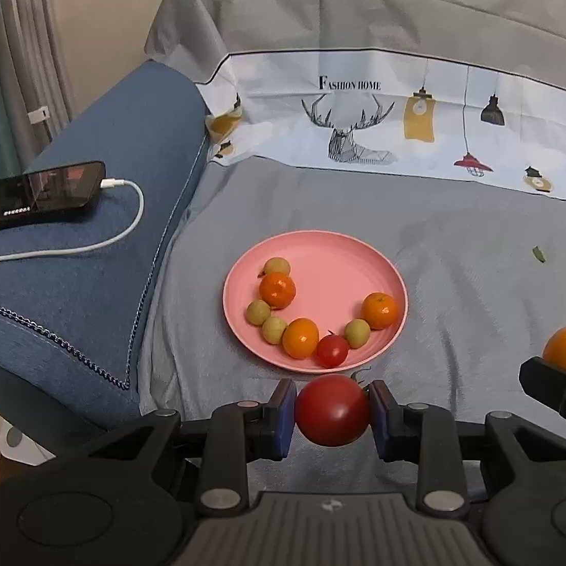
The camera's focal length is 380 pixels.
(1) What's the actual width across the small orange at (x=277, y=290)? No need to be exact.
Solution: Looks like 4 cm.
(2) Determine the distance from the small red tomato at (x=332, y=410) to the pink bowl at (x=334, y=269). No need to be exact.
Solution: My estimate is 34 cm.
